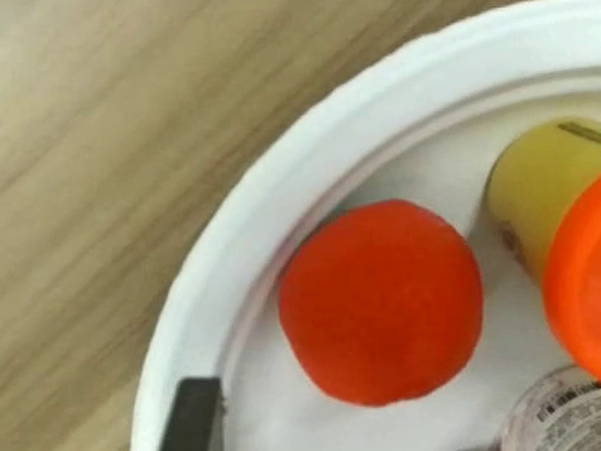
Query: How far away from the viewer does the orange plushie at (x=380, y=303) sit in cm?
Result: 19.8 centimeters
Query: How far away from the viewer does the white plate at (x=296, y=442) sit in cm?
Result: 23.8 centimeters
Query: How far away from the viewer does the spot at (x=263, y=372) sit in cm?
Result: 22.6 centimeters
